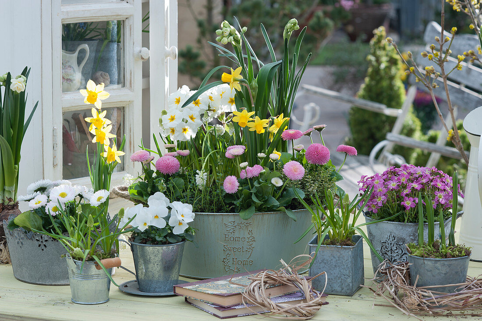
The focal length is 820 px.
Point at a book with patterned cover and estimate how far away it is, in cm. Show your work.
Location: (244, 308)
Endpoints: (186, 301), (324, 298)
Size in the image = √((324 − 186)² + (301 − 298)²) = 138 px
Physical size ≈ 22.5 cm
Depth = focal length × physical size ÷ size in the image = 820 × 22.5 ÷ 138 = 133.7 cm
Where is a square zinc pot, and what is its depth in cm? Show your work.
Location: (338, 267)
Endpoints: (314, 289), (362, 244)
Size in the image = √((362 − 314)² + (289 − 244)²) = 66 px
Physical size ≈ 11.1 cm
Depth = focal length × physical size ÷ size in the image = 820 × 11.1 ÷ 66 = 137.9 cm
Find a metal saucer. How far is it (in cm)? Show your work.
Location: (136, 290)
Endpoints: (119, 286), (173, 295)
Size in the image = √((173 − 119)² + (295 − 286)²) = 55 px
Physical size ≈ 9.6 cm
Depth = focal length × physical size ÷ size in the image = 820 × 9.6 ÷ 55 = 143.1 cm
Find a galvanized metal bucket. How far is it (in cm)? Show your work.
Location: (242, 243)
Endpoints: (183, 255), (311, 223)
Size in the image = √((311 − 183)² + (255 − 223)²) = 132 px
Physical size ≈ 23.7 cm
Depth = focal length × physical size ÷ size in the image = 820 × 23.7 ÷ 132 = 147.2 cm
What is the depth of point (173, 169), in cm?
147.8
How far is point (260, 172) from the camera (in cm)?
143.7
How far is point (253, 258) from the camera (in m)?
1.480
